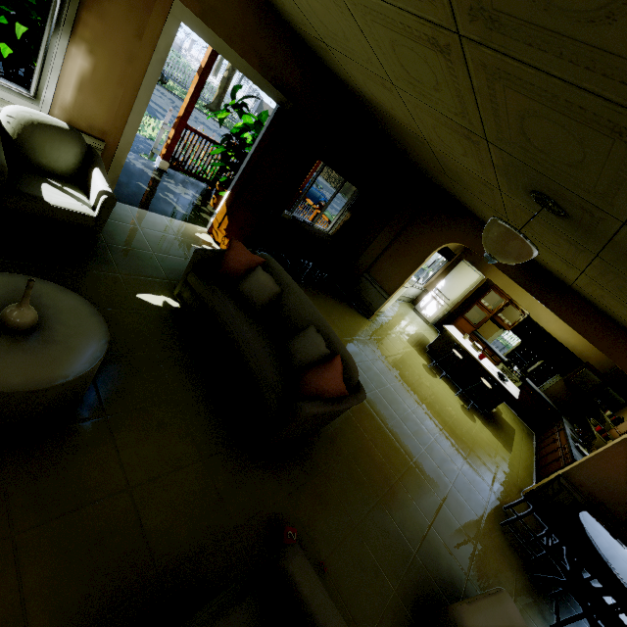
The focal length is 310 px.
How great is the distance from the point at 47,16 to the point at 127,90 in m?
0.76

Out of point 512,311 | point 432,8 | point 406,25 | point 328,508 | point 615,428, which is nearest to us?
point 432,8

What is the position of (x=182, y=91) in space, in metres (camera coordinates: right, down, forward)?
(-7.37, -12.50, 17.66)

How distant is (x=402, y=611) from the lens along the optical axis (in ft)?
7.65

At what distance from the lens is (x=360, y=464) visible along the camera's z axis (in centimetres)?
323

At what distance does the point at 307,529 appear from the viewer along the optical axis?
2342 millimetres

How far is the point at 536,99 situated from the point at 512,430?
26.5 ft

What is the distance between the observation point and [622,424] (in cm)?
602

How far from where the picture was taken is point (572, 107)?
50.8 inches

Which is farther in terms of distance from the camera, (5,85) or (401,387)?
(401,387)

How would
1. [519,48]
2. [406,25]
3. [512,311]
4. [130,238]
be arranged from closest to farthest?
[519,48], [406,25], [130,238], [512,311]

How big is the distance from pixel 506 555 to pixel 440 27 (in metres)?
5.00

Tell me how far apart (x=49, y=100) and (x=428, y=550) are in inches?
217

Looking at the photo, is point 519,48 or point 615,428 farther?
point 615,428

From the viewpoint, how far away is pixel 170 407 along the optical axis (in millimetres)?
2385

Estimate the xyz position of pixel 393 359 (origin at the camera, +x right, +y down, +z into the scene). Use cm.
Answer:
(154, 88, 606)

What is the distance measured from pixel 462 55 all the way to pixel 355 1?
840 mm

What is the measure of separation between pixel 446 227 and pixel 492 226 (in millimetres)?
3814

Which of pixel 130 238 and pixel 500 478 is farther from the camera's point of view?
pixel 500 478

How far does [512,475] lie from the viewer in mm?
5504

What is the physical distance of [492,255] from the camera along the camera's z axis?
256cm

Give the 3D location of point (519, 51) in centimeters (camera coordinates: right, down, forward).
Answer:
(81, -103, 123)

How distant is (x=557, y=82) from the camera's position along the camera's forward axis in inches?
48.4
